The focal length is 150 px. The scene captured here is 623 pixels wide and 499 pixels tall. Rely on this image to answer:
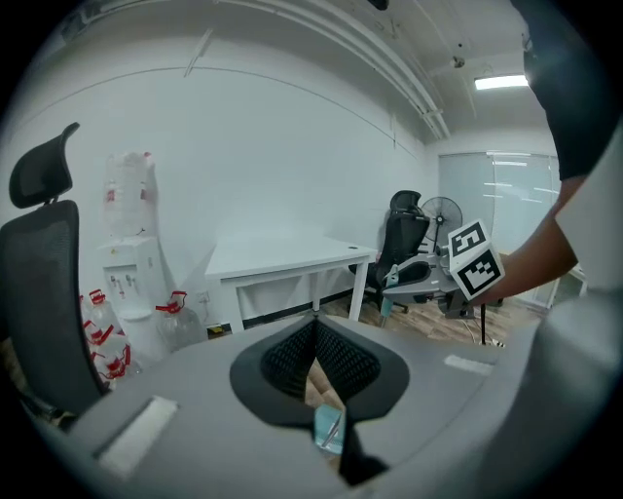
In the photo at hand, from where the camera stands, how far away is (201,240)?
2.777 feet

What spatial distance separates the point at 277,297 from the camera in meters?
1.222

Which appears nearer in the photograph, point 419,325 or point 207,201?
point 207,201

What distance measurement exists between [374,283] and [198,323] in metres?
1.259

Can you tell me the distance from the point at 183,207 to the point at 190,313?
65.1 cm

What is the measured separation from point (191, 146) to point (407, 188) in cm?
257.9

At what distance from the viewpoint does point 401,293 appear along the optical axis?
20.7 centimetres

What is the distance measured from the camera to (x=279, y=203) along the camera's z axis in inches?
42.20

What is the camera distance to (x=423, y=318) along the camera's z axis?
1273mm

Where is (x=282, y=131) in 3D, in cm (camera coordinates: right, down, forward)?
(-22.5, -89.6, 94.1)

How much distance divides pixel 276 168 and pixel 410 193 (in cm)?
101.8

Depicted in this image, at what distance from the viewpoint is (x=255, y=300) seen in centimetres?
112.6

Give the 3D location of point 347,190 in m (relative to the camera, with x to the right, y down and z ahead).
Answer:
(0.340, -0.563, 1.363)

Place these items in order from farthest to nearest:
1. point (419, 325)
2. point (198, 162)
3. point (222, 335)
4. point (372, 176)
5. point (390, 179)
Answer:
point (390, 179) > point (372, 176) > point (419, 325) > point (222, 335) > point (198, 162)

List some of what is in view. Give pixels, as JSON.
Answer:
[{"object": "dustpan", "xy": [329, 427]}]

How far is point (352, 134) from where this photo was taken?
4.128 ft

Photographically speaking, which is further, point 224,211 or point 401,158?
point 401,158

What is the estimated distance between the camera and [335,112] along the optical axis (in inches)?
43.66
